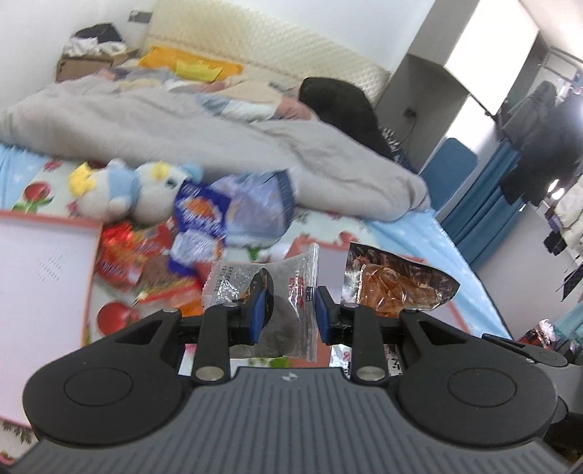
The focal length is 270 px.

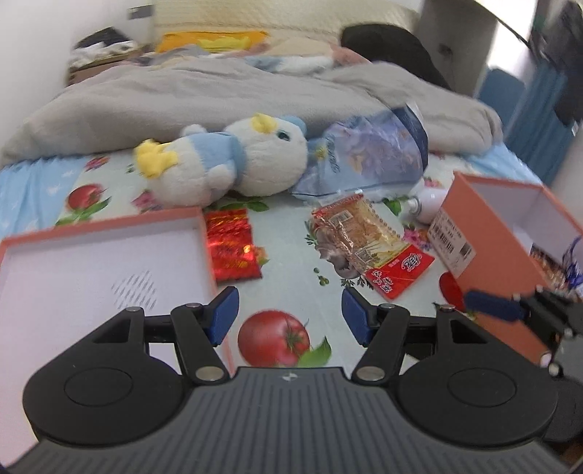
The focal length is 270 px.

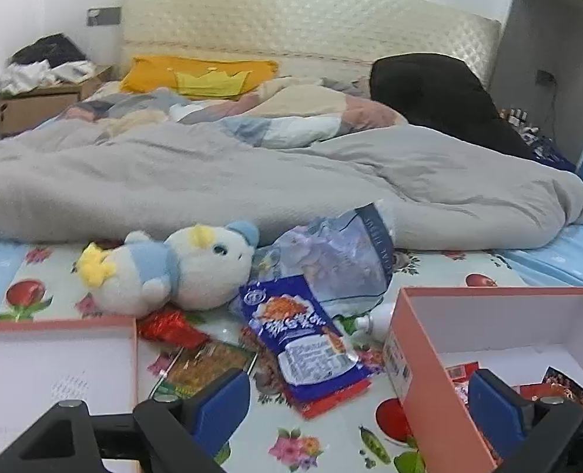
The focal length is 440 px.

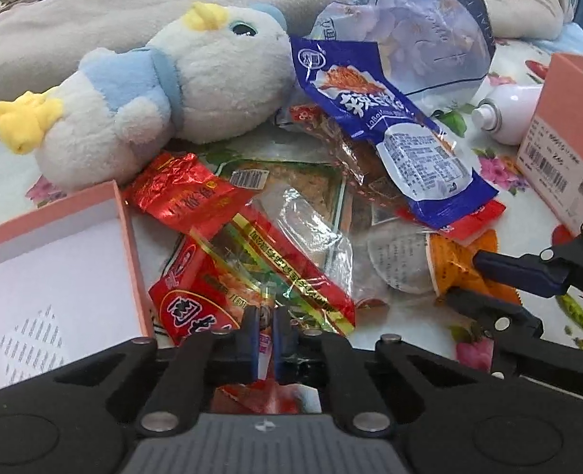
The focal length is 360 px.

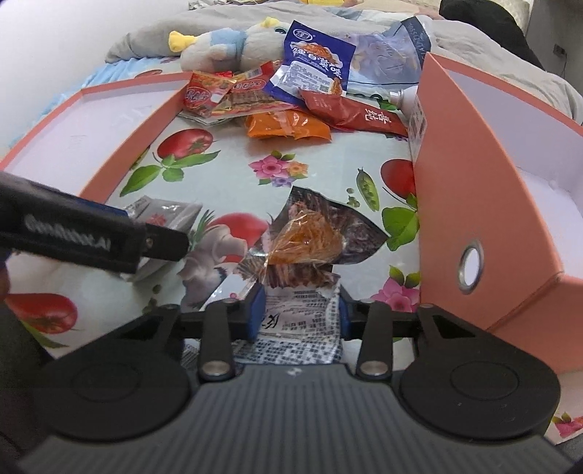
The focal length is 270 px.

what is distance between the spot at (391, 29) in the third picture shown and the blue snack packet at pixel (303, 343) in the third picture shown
1.81 metres

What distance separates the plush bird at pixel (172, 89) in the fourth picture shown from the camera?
0.23 metres

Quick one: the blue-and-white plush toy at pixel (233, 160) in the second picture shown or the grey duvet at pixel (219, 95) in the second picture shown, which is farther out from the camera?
the grey duvet

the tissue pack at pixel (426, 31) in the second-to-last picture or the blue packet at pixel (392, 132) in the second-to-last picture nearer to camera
the blue packet

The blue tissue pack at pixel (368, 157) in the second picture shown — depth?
0.42 metres

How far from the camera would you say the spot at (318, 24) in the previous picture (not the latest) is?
0.28 metres

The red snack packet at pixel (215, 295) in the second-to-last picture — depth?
0.18 metres

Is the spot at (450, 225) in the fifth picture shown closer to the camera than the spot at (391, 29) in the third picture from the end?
yep

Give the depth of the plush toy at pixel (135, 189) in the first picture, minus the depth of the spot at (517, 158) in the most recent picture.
0.13 metres

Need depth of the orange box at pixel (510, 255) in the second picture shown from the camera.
0.24 metres

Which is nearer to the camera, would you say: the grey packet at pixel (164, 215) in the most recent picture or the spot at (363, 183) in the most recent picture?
the grey packet at pixel (164, 215) in the most recent picture

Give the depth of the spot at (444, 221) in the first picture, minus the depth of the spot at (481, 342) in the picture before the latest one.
2.28 metres

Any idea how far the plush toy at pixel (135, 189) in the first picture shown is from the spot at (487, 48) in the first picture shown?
2.28 metres

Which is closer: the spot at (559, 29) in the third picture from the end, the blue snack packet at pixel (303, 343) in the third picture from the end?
the blue snack packet at pixel (303, 343) in the third picture from the end

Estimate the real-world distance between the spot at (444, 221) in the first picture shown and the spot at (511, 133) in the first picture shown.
1.41 metres

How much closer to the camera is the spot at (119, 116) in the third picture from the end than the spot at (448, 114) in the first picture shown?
0.52 metres

